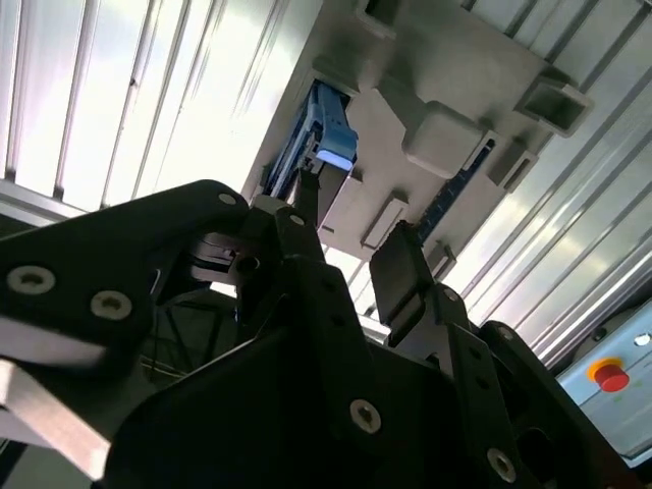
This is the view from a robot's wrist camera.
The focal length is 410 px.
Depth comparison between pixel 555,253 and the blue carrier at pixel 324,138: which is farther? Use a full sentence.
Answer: Of pixel 555,253 and the blue carrier at pixel 324,138, the more distant from the viewpoint is pixel 555,253.
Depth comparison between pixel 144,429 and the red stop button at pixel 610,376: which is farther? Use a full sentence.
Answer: Of pixel 144,429 and the red stop button at pixel 610,376, the more distant from the viewpoint is the red stop button at pixel 610,376.
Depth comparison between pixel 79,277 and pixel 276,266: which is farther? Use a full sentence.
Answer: Of pixel 79,277 and pixel 276,266, the more distant from the viewpoint is pixel 276,266.
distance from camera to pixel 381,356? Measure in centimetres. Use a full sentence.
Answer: The depth of pixel 381,356 is 8.8 cm.
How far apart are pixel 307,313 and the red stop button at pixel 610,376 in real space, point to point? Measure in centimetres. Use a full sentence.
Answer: The red stop button at pixel 610,376 lies at a distance from pixel 307,313 of about 46.5 cm.
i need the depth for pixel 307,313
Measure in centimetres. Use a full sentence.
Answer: In camera coordinates, pixel 307,313 has a depth of 7.9 cm.
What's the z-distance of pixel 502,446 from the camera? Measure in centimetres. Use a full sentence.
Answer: Pixel 502,446 lies at roughly 7.1 cm from the camera.
